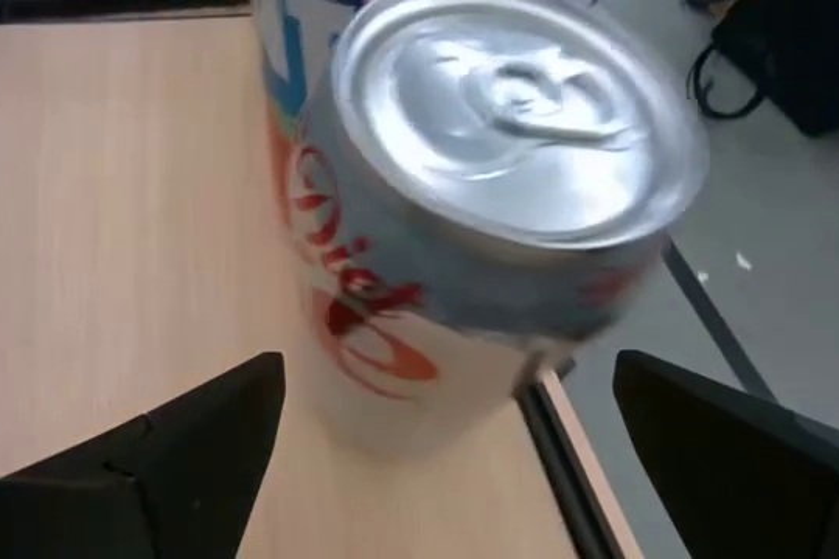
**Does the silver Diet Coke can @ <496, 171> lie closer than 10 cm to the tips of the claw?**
yes

